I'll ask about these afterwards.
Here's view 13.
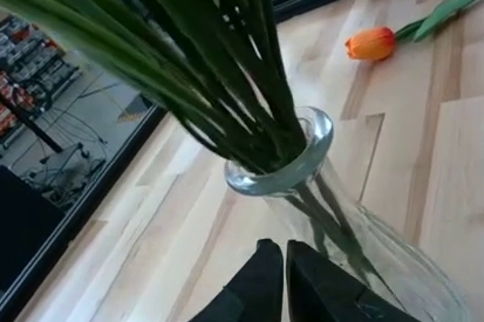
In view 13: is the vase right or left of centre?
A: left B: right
B
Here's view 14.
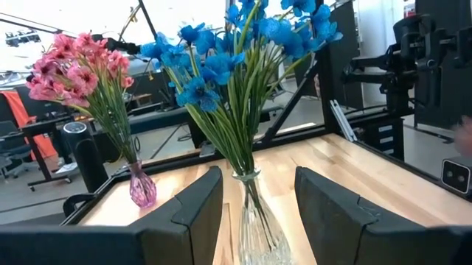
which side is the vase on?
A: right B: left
B
